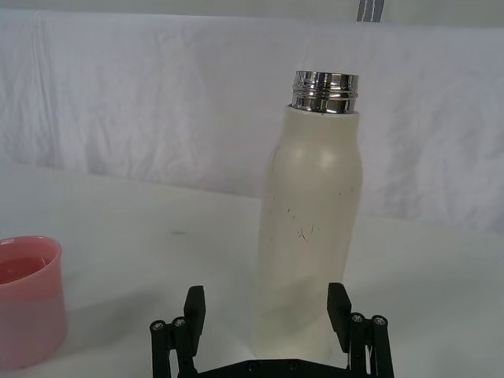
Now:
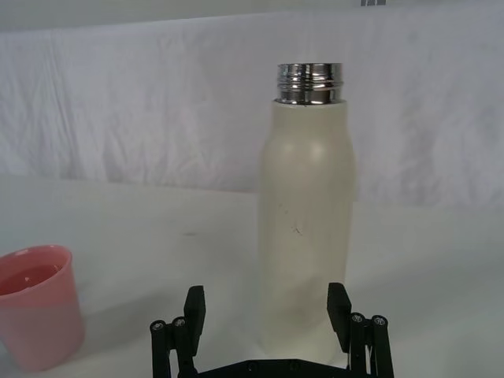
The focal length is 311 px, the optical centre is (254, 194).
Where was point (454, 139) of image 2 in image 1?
[437, 156]
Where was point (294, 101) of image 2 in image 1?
[309, 108]
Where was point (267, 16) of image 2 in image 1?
[267, 22]
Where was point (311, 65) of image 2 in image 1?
[329, 75]
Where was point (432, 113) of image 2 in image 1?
[419, 130]
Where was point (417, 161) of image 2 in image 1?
[402, 174]
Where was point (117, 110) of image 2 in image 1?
[106, 101]
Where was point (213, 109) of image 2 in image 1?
[205, 108]
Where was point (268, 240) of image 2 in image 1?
[271, 243]
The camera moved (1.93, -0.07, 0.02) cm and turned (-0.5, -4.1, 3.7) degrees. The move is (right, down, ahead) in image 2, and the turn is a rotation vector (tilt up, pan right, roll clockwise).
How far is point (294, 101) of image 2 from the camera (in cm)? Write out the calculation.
Same point in image 1: (309, 108)
Lens distortion: small
With the camera's turn undone = (309, 108) rotated by (0.5, 4.1, -3.7) degrees = (327, 100)
Disparity in x = 327 - 294 = 33 px
Pixels from centre = 327 - 254 = 73 px
Depth = (focal length * move right - pixels from centre * move ahead) / disparity = (311 * 1.93 - 73 * 0.02) / 33 = (600.23 - 1.46) / 33 = 598.77 / 33 = 18.1 cm
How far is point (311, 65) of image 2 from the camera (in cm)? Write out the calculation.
Same point in image 1: (329, 75)
Lens distortion: small
With the camera's turn undone = (329, 75) rotated by (0.5, 4.1, -3.7) degrees = (345, 64)
Disparity in x = 345 - 311 = 34 px
Pixels from centre = 345 - 254 = 91 px
Depth = (focal length * move right - pixels from centre * move ahead) / disparity = (311 * 1.93 - 91 * 0.02) / 34 = (600.23 - 1.82) / 34 = 598.41 / 34 = 17.6 cm
